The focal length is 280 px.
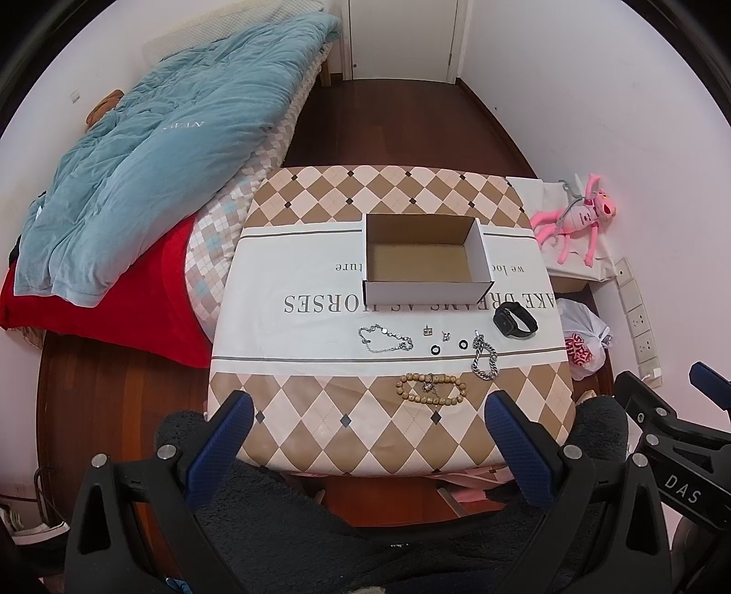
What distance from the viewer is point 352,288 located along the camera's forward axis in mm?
431

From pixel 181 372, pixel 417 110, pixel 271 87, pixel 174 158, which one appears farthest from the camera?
pixel 417 110

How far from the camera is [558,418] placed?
0.340m

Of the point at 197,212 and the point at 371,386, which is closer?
the point at 371,386

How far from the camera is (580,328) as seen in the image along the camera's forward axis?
699mm

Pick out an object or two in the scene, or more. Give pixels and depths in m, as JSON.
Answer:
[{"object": "empty cardboard box", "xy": [427, 286], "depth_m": 0.365}, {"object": "checked tablecloth", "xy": [320, 411], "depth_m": 0.356}]

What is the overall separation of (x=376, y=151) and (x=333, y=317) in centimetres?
118.2

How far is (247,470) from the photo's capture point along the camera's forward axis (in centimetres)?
30.0

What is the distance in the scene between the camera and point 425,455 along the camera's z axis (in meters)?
0.331

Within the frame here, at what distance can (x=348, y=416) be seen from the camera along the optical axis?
0.354m

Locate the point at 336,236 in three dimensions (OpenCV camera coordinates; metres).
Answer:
(-0.055, -0.127, 0.472)

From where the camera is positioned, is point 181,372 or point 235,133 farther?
point 181,372

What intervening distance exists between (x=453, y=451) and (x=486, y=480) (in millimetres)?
177

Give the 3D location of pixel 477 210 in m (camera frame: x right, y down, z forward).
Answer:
(0.217, -0.197, 0.500)

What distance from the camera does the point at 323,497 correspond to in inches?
25.84

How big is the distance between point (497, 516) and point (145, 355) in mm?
1204

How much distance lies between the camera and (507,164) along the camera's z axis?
1.254m

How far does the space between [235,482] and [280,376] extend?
0.543 feet
